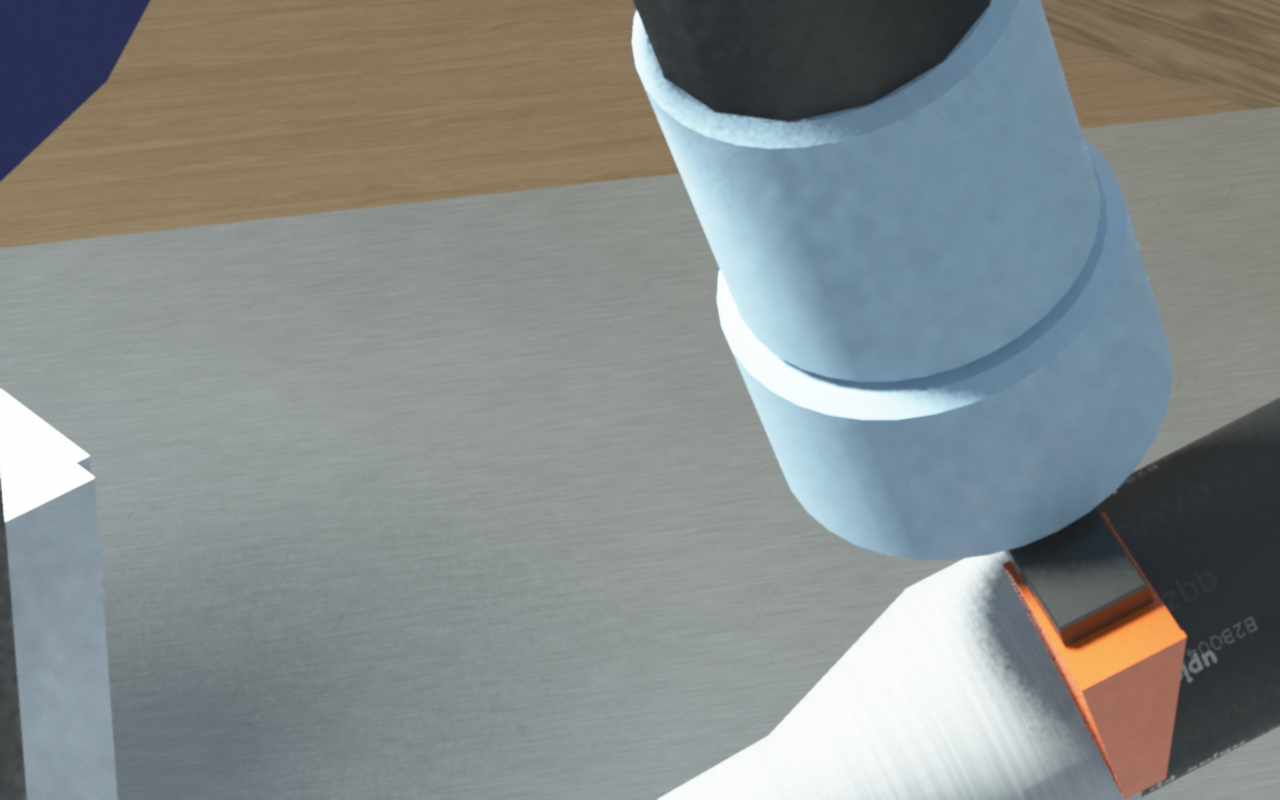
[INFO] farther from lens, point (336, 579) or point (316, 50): Point (316, 50)
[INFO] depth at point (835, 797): 88.3 cm
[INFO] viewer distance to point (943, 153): 74.4 cm
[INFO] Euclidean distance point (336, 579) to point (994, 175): 54.6 cm
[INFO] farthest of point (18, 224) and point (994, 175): Point (18, 224)
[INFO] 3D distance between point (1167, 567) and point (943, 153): 16.2 cm
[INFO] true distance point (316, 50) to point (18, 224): 30.0 cm
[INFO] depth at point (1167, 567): 87.7 cm
